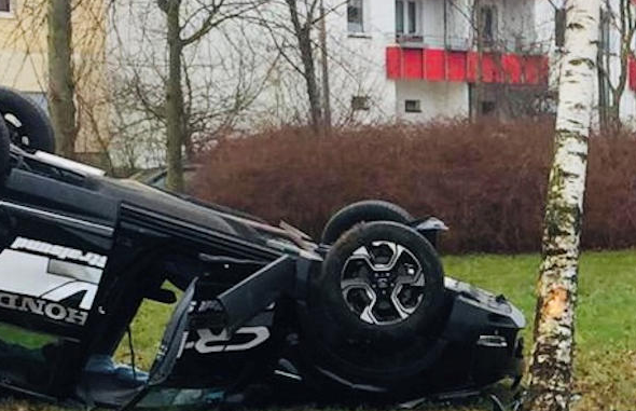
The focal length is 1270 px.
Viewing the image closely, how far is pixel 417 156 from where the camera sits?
71.9 feet

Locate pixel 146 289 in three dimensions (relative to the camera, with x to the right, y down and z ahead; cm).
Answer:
(-102, 50, 748)

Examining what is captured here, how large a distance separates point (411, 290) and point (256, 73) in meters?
28.1

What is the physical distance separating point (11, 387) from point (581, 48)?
151 inches

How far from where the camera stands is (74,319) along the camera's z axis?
23.7 ft

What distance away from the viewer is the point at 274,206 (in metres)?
21.5

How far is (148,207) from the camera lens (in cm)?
730

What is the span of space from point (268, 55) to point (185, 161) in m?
11.0

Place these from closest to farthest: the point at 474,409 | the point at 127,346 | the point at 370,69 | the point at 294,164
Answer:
the point at 474,409, the point at 127,346, the point at 294,164, the point at 370,69

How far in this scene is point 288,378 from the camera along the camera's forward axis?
25.1 ft

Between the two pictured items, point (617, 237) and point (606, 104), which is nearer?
point (617, 237)

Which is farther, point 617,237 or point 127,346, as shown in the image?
point 617,237

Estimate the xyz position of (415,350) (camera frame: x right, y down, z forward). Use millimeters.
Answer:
(571, 848, 7521)

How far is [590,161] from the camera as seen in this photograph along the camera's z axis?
74.6 feet

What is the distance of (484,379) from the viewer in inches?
308

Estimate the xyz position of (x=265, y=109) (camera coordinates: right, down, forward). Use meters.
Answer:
(-1.36, -2.49, 32.88)

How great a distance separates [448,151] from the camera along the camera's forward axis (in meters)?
22.0

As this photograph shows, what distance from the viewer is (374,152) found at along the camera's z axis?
72.0 feet

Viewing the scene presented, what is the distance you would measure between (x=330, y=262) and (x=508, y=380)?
199cm

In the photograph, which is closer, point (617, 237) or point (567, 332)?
point (567, 332)

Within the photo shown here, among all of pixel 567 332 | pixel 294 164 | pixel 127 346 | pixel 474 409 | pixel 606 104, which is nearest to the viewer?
pixel 567 332

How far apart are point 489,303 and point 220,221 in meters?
1.71

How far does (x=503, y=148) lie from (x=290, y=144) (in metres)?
3.69
